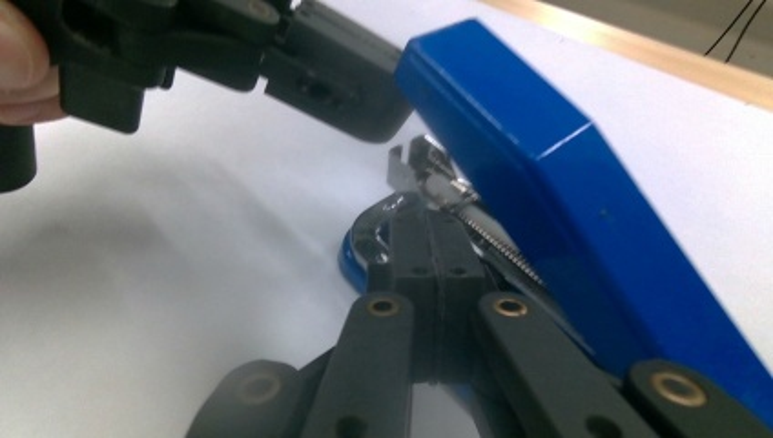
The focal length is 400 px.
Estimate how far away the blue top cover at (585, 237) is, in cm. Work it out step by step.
Real size ≈ 2.7 cm
Endpoints: (539, 271), (642, 197)
Size in pixels = √((642 − 539)² + (271 − 197)²) = 127 px
Depth = focal length × real size ÷ size in pixels = 400 × 2.7 ÷ 127 = 8.5 cm
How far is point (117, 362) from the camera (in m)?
0.120
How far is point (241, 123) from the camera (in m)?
0.203
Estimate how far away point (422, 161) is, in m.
0.124
